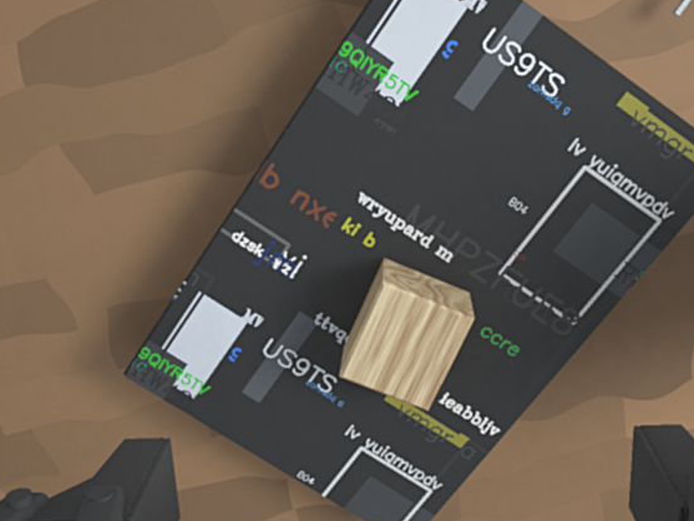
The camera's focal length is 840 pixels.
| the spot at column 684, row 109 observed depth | 28 cm |
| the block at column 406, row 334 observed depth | 27 cm |
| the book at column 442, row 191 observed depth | 28 cm |
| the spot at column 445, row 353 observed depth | 27 cm |
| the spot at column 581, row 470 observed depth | 33 cm |
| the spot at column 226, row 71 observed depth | 29 cm |
